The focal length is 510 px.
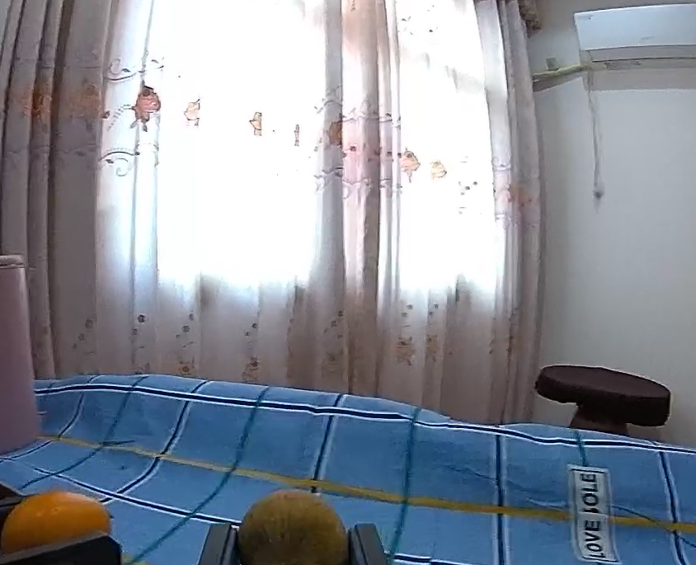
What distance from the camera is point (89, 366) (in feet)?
3.447

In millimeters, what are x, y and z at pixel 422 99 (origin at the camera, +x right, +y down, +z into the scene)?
(297, -721, 1871)

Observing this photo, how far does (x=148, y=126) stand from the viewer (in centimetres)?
114.8

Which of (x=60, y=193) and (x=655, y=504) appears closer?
(x=655, y=504)

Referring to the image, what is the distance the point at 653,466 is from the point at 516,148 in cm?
218.8

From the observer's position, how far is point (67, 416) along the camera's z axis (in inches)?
19.98

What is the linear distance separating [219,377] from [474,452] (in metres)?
1.050

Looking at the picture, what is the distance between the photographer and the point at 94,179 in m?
1.064

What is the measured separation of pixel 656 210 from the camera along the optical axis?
2105mm

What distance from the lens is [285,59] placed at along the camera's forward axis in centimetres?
143.5

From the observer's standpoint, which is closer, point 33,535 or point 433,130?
point 33,535

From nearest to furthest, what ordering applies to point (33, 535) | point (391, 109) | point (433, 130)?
1. point (33, 535)
2. point (391, 109)
3. point (433, 130)

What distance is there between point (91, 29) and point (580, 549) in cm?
137.0

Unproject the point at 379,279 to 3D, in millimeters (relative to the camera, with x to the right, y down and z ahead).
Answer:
(106, -12, 1696)

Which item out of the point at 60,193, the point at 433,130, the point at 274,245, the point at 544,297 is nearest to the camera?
the point at 60,193

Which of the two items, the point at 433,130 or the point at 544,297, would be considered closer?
the point at 433,130

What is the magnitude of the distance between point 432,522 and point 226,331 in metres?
1.082

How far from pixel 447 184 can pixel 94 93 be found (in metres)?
1.355

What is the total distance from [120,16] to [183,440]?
1.183m

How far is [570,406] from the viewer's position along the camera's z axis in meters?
2.103

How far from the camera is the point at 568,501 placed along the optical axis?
1.125 ft

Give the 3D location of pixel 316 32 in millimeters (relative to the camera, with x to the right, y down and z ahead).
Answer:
(-76, -818, 1497)

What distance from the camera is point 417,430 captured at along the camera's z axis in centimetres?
41.6
